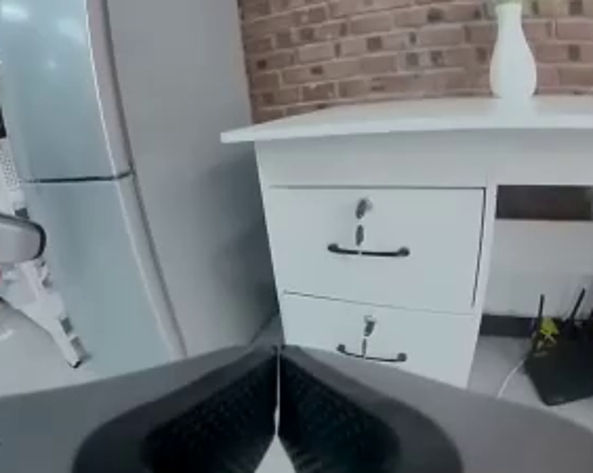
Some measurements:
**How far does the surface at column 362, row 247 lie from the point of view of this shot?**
It's about 17.5 in away.

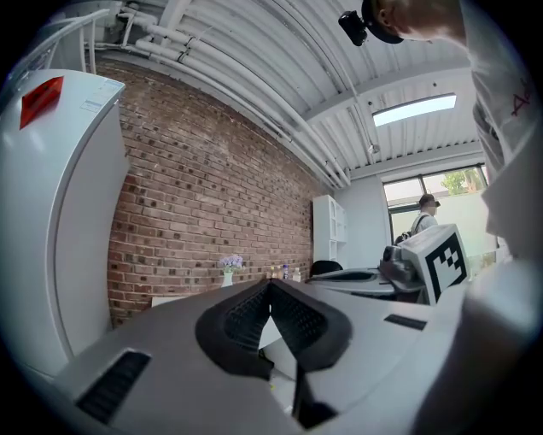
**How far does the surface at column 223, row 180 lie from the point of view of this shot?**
It's about 39.5 in away.

